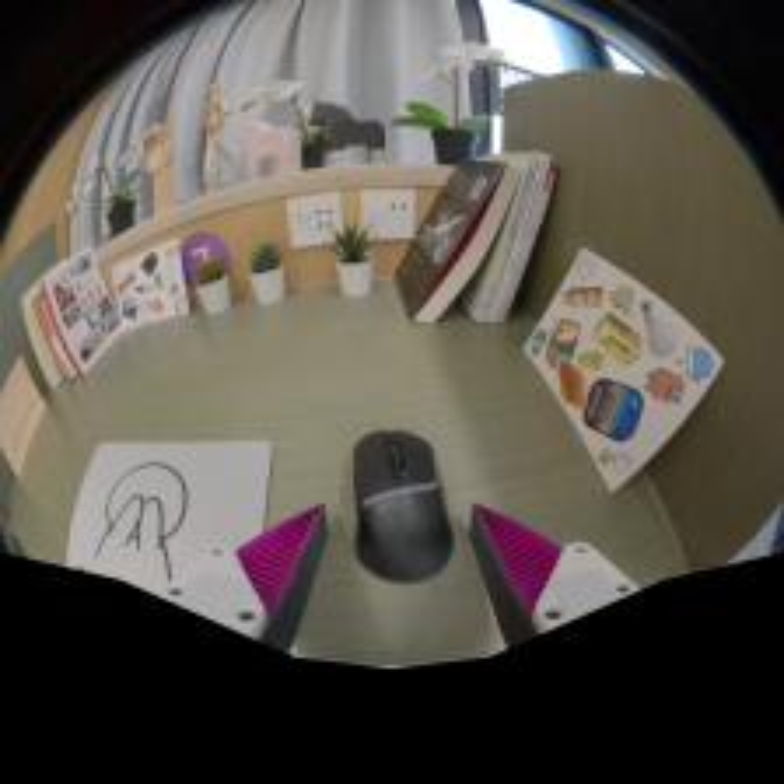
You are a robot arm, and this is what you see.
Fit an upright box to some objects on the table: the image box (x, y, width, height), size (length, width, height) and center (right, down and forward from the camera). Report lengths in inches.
1. black computer mouse: [354, 430, 98, 151], [3.8, 2.1, 1.5], [0.2, 2.8, 7.3] in

